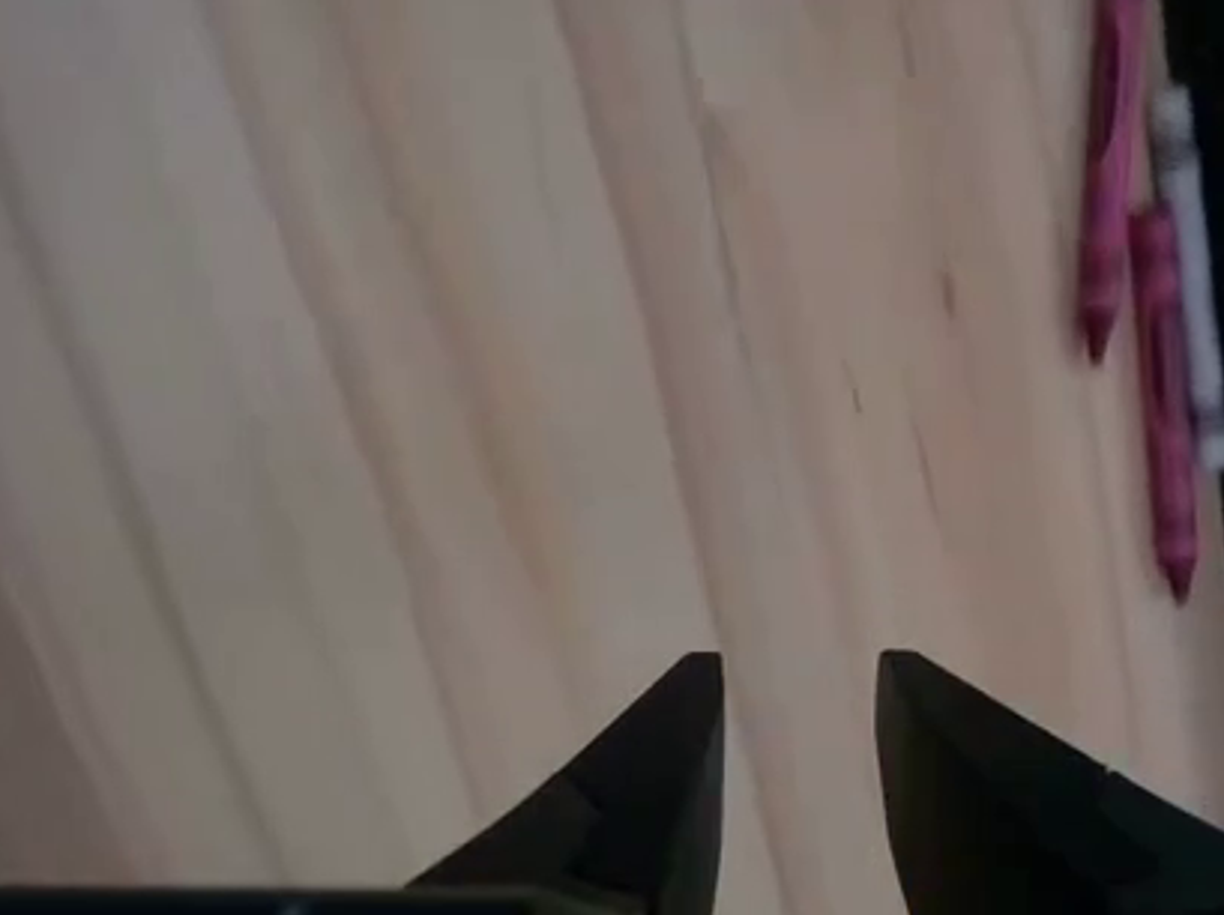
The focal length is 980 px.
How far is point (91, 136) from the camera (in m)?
0.153
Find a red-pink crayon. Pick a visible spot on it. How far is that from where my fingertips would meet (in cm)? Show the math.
Where the fingertips would meet: at (808, 689), depth ~ 10.9 cm
Red-pink crayon: at (1153, 231), depth ~ 20.9 cm
Ahead = object depth - fingertip depth = 20.9 - 10.9 = 10.0 cm
Right of the fingertips ~ 8.5 cm
Down from the fingertips ~ -8.2 cm
Total distance = sqrt(ahead**2 + right**2 + down**2) = sqrt(10.0**2 + 8.5**2 + (-8.2)**2) = 15.5 cm
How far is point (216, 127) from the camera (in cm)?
15.8
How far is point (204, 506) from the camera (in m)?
0.166
